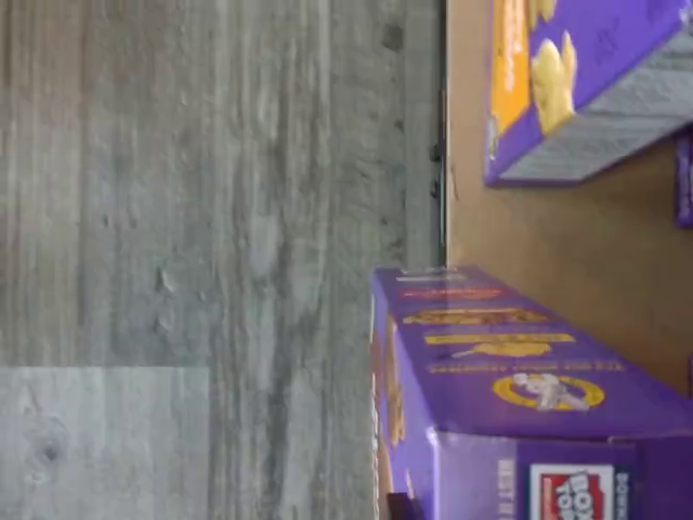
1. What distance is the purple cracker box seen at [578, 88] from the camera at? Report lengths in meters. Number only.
0.216
